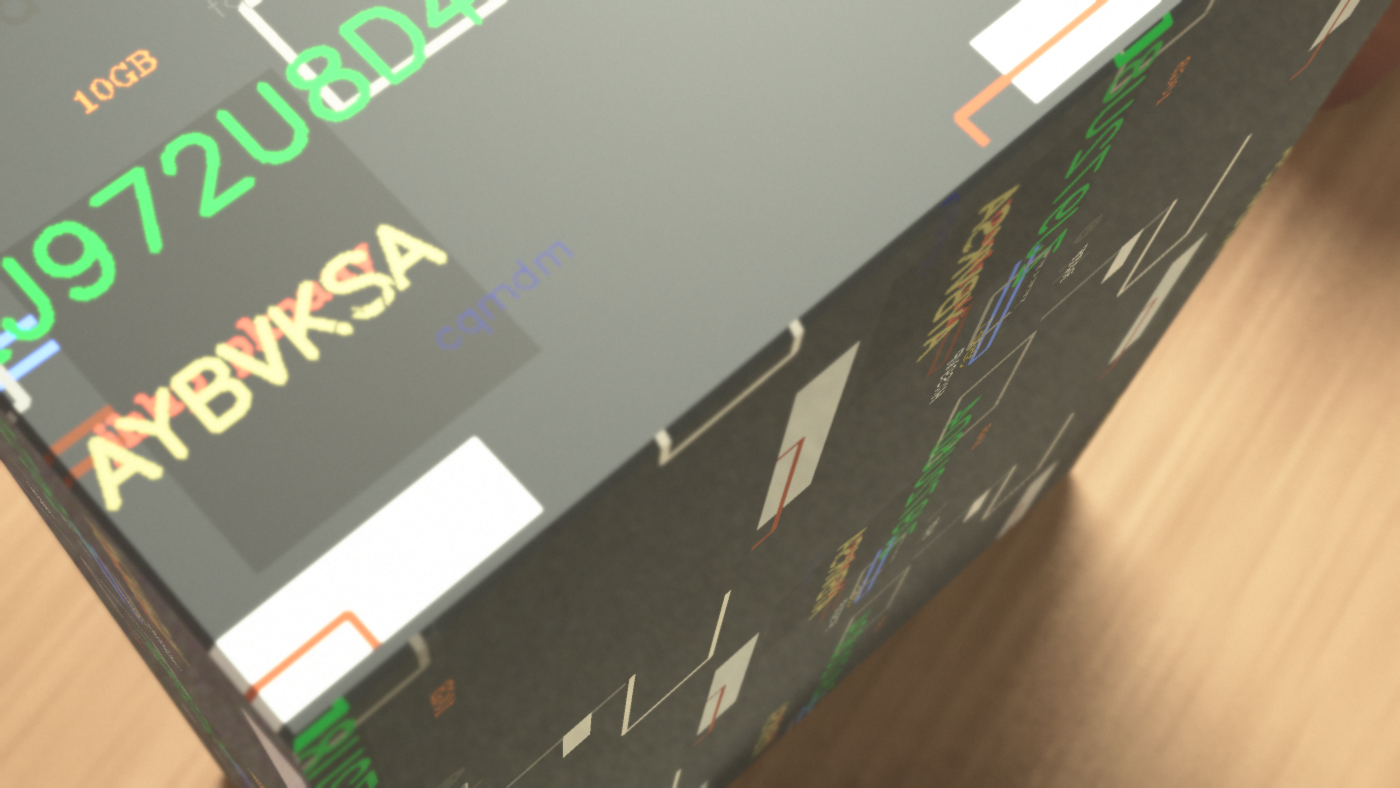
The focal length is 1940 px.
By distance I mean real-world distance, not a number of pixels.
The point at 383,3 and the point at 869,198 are 41 millimetres apart.
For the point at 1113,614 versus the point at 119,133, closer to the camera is the point at 119,133.
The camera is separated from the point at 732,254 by 146 millimetres.
